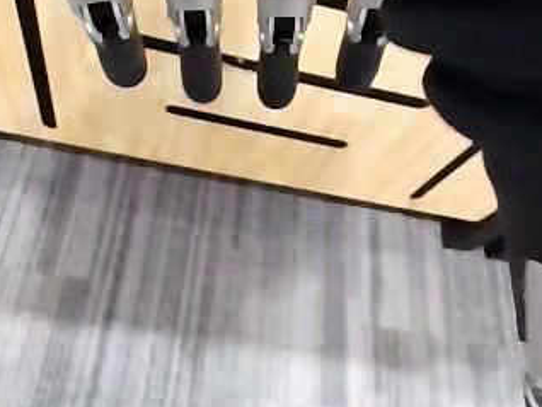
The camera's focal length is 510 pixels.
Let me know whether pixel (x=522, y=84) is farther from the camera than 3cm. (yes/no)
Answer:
Yes.
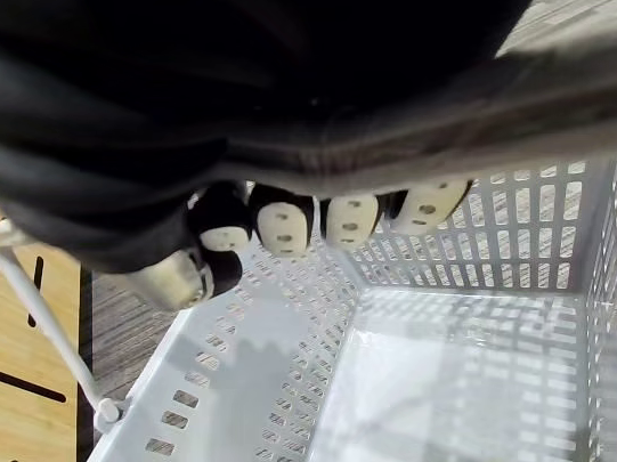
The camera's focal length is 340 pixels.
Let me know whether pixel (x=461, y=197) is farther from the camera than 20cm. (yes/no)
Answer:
No.
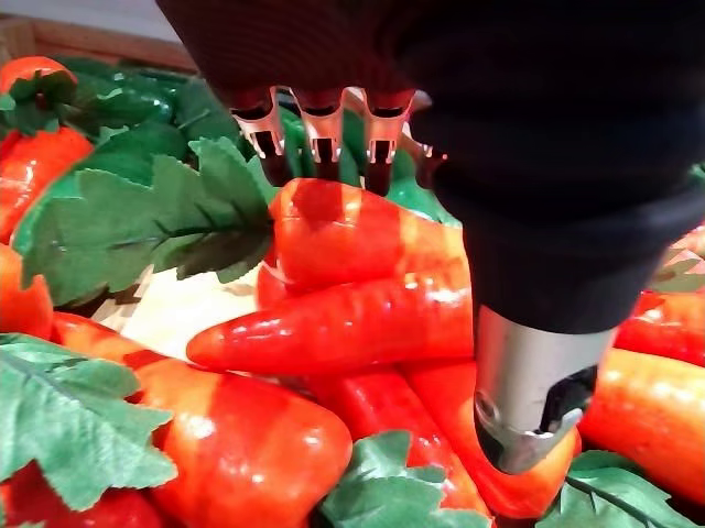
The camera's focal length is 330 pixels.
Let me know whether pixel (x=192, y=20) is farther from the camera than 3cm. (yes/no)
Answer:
Yes.
